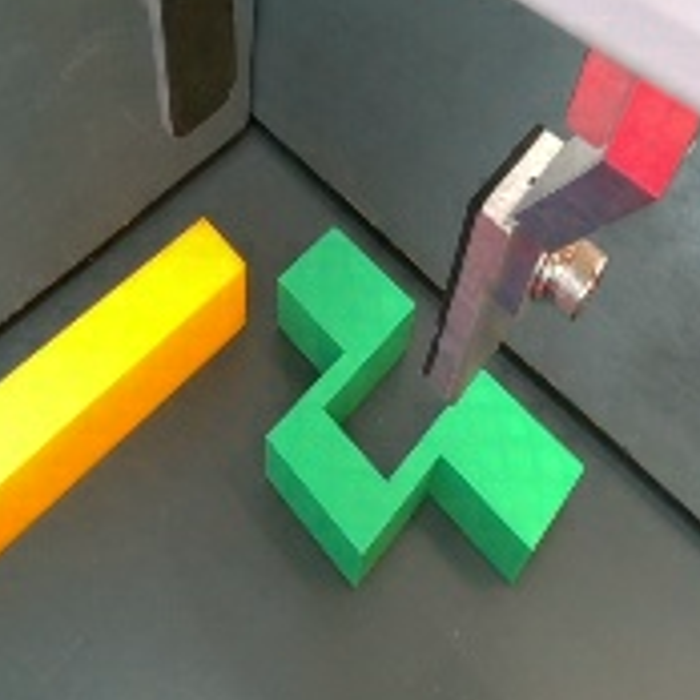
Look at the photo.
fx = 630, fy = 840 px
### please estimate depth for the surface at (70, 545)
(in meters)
about 0.287 m

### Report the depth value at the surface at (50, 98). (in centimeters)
about 33.7 cm

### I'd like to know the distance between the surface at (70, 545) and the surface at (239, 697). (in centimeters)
about 9.7 cm

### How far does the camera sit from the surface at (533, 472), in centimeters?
about 29.9 cm

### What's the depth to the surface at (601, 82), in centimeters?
about 9.5 cm

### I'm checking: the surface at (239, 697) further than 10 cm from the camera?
yes

